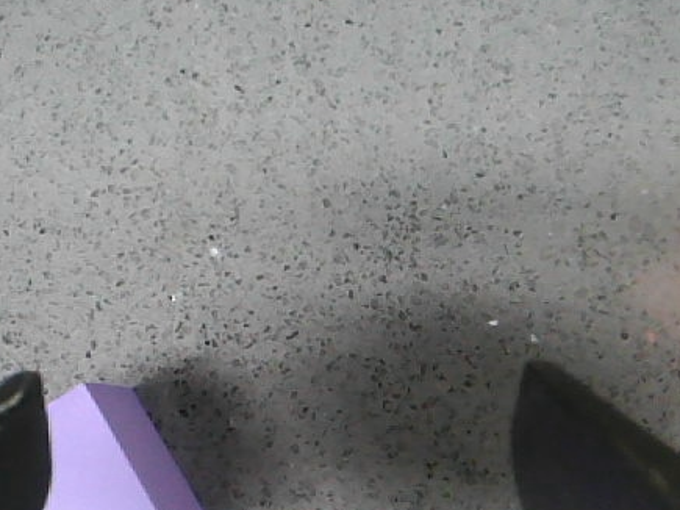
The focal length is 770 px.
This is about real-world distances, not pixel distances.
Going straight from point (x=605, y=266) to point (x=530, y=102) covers 6 centimeters.
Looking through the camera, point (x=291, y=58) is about 29 centimeters away.
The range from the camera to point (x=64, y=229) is 27 centimeters.
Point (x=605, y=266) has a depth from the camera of 28 centimeters.
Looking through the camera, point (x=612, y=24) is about 30 centimeters away.
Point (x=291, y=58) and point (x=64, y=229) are 10 centimeters apart.
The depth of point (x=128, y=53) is 28 centimeters.
